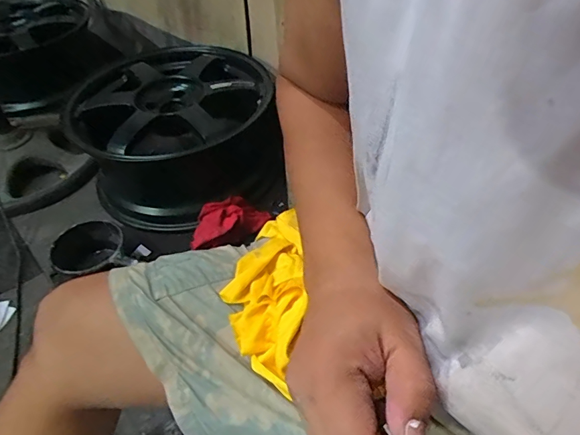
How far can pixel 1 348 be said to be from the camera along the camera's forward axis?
0.743 m

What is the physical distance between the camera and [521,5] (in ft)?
0.476

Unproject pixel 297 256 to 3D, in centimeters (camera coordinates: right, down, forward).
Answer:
(0.7, 3.6, 38.3)

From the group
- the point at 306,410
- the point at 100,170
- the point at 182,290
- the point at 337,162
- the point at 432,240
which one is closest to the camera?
the point at 432,240

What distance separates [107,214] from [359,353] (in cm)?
95.3

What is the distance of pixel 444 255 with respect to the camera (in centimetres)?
19.8

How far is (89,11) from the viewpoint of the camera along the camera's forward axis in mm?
1608

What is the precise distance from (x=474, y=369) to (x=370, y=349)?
5.2cm

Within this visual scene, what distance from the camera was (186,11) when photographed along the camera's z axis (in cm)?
125.9

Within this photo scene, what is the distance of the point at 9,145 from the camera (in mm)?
1039

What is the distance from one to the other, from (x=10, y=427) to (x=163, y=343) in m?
0.170

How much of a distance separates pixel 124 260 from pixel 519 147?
0.736 m

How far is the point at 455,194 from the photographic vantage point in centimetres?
18.2

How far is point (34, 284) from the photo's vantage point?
2.773 ft

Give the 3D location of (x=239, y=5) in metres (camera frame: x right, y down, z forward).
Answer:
(-0.127, -0.534, 1.058)

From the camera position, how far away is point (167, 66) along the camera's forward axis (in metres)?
1.042

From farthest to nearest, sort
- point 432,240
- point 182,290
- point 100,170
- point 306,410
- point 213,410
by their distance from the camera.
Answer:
point 100,170 > point 182,290 > point 213,410 > point 306,410 > point 432,240

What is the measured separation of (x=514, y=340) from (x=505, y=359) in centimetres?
1.0

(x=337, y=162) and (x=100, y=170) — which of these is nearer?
(x=337, y=162)

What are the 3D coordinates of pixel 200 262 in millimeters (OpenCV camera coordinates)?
(-91, 45, 426)

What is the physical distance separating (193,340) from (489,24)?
1.050 ft

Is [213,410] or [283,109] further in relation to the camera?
[283,109]

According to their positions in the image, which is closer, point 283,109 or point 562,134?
point 562,134
